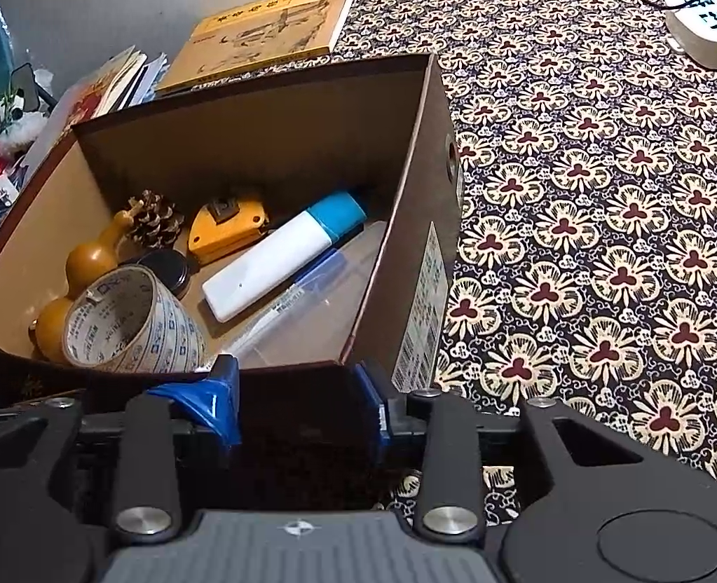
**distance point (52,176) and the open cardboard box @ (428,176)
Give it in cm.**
31.8 centimetres.

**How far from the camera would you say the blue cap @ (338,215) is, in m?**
0.355 metres.

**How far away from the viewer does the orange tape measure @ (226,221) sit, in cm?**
38.8 centimetres.

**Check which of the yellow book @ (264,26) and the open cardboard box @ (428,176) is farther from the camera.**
The yellow book.

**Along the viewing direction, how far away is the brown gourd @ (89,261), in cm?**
33.6 centimetres.

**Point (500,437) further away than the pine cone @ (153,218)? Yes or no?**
No.

